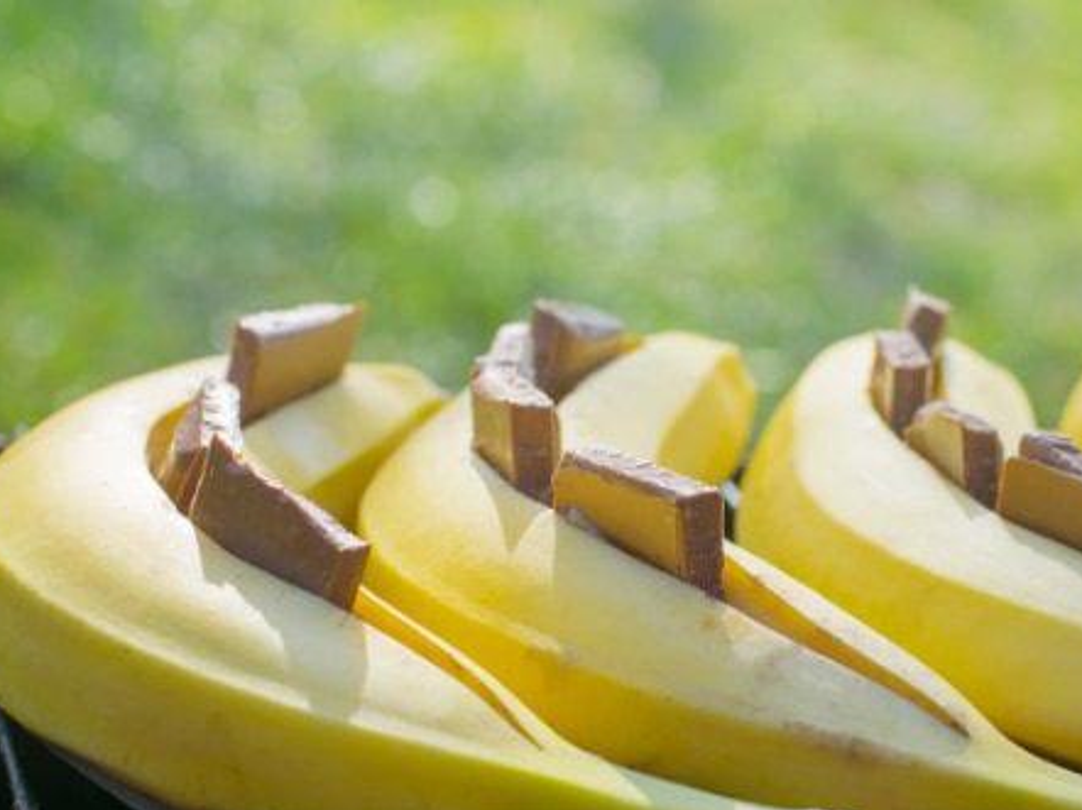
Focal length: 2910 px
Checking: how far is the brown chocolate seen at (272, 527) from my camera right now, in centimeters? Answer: Close to 39.5 centimeters.
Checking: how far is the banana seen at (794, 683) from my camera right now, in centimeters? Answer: Close to 38.8 centimeters.
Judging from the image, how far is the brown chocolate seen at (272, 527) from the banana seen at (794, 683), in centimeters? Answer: approx 7.4 centimeters
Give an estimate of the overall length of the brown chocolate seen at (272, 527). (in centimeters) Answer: close to 2.7 centimeters
